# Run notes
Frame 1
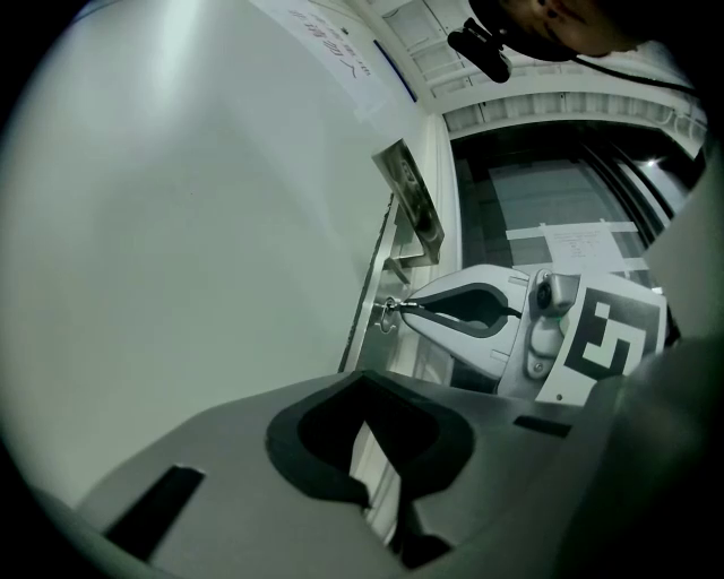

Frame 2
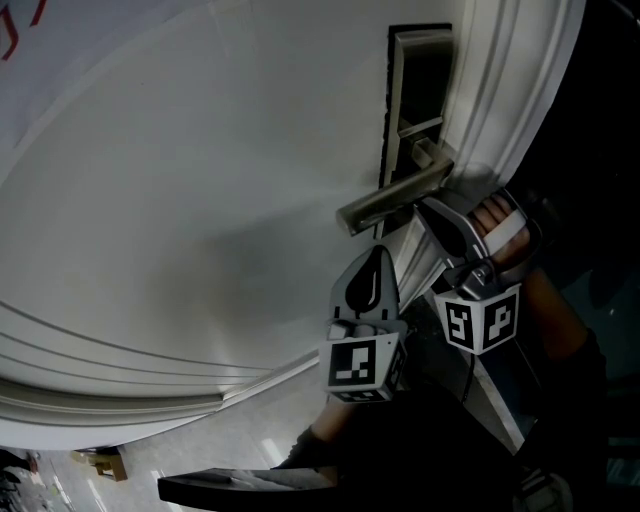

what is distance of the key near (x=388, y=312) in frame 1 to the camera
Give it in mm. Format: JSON {"value_mm": 179}
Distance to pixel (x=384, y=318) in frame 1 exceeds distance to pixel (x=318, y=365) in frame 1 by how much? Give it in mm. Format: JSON {"value_mm": 49}
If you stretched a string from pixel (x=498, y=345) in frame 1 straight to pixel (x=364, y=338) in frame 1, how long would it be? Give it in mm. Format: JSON {"value_mm": 111}
